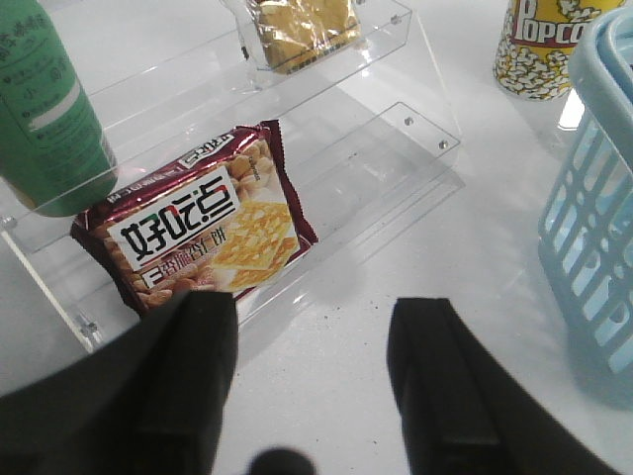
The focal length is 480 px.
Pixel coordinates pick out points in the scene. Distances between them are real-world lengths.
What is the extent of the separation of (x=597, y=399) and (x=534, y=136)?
0.265 metres

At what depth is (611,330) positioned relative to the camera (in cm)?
31.7

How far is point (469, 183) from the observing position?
465 millimetres

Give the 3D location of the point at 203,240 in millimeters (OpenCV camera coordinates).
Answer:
(-76, 17, 323)

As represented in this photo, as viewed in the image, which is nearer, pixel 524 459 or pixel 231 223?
pixel 524 459

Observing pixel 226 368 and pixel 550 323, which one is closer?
pixel 226 368

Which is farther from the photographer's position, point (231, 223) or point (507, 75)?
point (507, 75)

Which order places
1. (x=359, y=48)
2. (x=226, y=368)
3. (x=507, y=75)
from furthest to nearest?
(x=507, y=75), (x=359, y=48), (x=226, y=368)

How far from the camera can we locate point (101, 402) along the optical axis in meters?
0.071

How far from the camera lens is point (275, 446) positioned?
327mm

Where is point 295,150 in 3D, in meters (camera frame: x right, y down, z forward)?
(-0.023, -0.066, 0.495)

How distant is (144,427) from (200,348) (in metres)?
0.019

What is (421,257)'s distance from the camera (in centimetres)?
41.5

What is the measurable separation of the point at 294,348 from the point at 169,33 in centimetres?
45.7

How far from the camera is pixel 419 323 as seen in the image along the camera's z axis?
10.3 centimetres

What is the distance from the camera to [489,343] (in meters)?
0.368

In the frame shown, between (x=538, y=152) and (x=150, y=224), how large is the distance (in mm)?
381

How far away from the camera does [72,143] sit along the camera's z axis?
28.3cm

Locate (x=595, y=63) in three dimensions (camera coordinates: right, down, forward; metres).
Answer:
(0.154, -0.084, 0.270)

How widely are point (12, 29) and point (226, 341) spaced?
211 mm

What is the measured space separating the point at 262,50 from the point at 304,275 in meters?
0.181

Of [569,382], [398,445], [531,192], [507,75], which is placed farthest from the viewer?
[507,75]

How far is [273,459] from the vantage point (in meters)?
0.322
